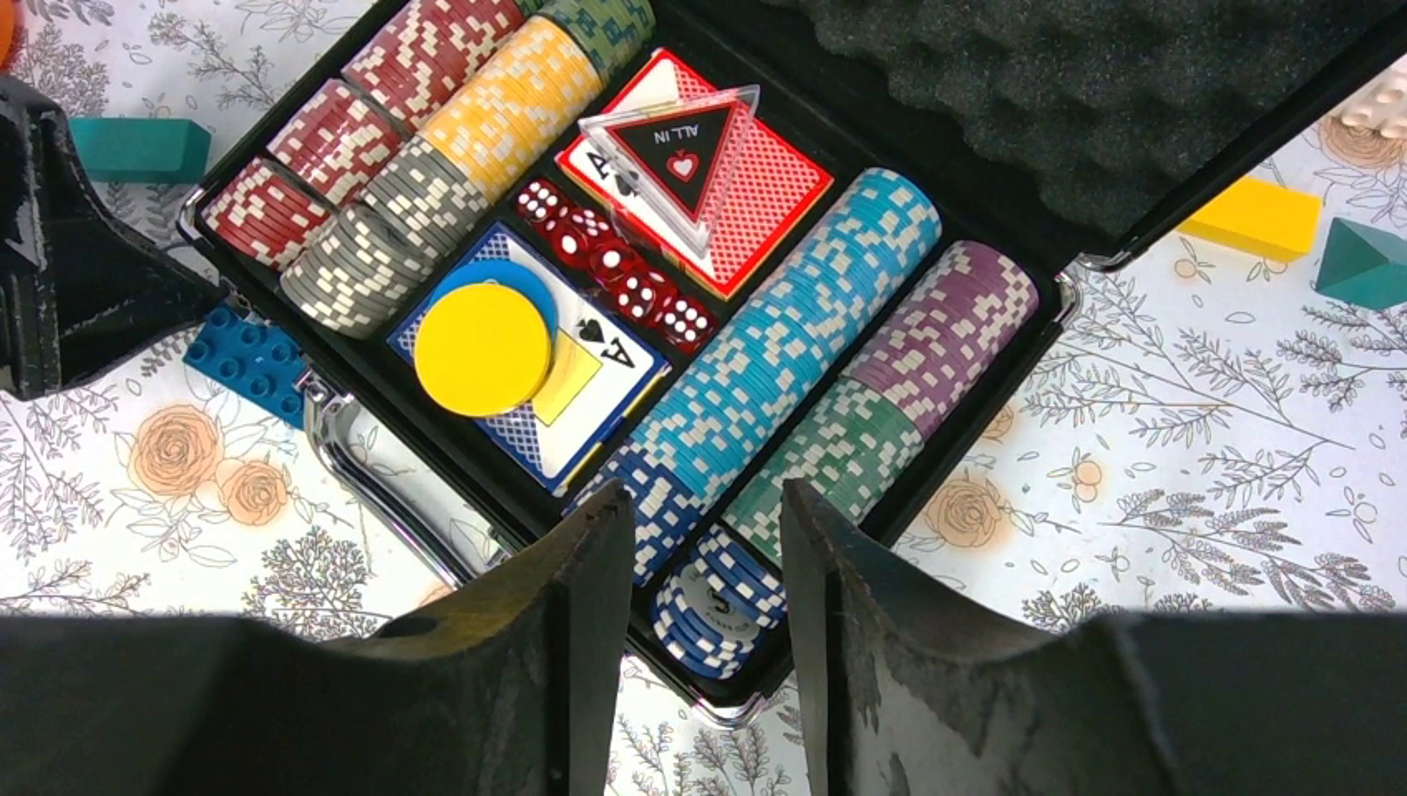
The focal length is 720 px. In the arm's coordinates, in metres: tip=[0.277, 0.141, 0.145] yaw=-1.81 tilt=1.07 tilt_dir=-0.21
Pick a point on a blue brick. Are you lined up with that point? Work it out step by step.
Blue brick: pixel (241, 352)
Going straight down, the gripper lands at: (725, 514)
Offset right in the picture ≈ -0.203 m
Offset up in the picture ≈ 0.068 m
Picture right, in the arm's axes = (cos(yaw), sin(yaw)) = (cos(-1.81), sin(-1.81)) = (-0.237, -0.972)
Picture up, in the arm's axes = (-sin(yaw), cos(yaw)) = (0.972, -0.237)
Move = offset right × picture right + offset up × picture up = -0.203 × (-0.237, -0.972) + 0.068 × (0.972, -0.237) = (0.114, 0.181) m
New position = tip + move = (0.277, 0.141) + (0.114, 0.181) = (0.391, 0.322) m
Distance to move = √(0.114² + 0.181²) = 0.214 m
Lined up (within 0.02 m)? 0.214 ≥ 0.02, so no
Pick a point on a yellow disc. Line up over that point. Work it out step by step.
Yellow disc: pixel (481, 339)
Going straight down, the gripper lands at: (725, 514)
Offset right in the picture ≈ -0.090 m
Offset up in the picture ≈ 0.064 m
Picture right, in the arm's axes = (cos(yaw), sin(yaw)) = (cos(-1.81), sin(-1.81)) = (-0.237, -0.972)
Picture up, in the arm's axes = (-sin(yaw), cos(yaw)) = (0.972, -0.237)
Move = offset right × picture right + offset up × picture up = -0.090 × (-0.237, -0.972) + 0.064 × (0.972, -0.237) = (0.084, 0.072) m
New position = tip + move = (0.277, 0.141) + (0.084, 0.072) = (0.361, 0.213) m
Distance to move = √(0.084² + 0.072²) = 0.111 m
Lined up already (within 0.02 m)? 0.111 ≥ 0.02, so no
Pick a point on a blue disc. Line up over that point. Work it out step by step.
Blue disc: pixel (500, 272)
Going straight down, the gripper lands at: (725, 514)
Offset right in the picture ≈ -0.086 m
Offset up in the picture ≈ 0.091 m
Picture right, in the arm's axes = (cos(yaw), sin(yaw)) = (cos(-1.81), sin(-1.81)) = (-0.237, -0.972)
Picture up, in the arm's axes = (-sin(yaw), cos(yaw)) = (0.972, -0.237)
Move = offset right × picture right + offset up × picture up = -0.086 × (-0.237, -0.972) + 0.091 × (0.972, -0.237) = (0.109, 0.062) m
New position = tip + move = (0.277, 0.141) + (0.109, 0.062) = (0.386, 0.203) m
Distance to move = √(0.109² + 0.062²) = 0.125 m
Lined up already (within 0.02 m)? 0.125 ≥ 0.02, so no
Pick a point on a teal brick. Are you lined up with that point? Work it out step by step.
Teal brick: pixel (133, 150)
Going straight down, the gripper lands at: (725, 514)
Offset right in the picture ≈ -0.261 m
Offset up in the picture ≈ 0.160 m
Picture right, in the arm's axes = (cos(yaw), sin(yaw)) = (cos(-1.81), sin(-1.81)) = (-0.237, -0.972)
Picture up, in the arm's axes = (-sin(yaw), cos(yaw)) = (0.972, -0.237)
Move = offset right × picture right + offset up × picture up = -0.261 × (-0.237, -0.972) + 0.160 × (0.972, -0.237) = (0.217, 0.216) m
New position = tip + move = (0.277, 0.141) + (0.217, 0.216) = (0.494, 0.357) m
Distance to move = √(0.217² + 0.216²) = 0.306 m
Lined up (within 0.02 m)? 0.306 ≥ 0.02, so no
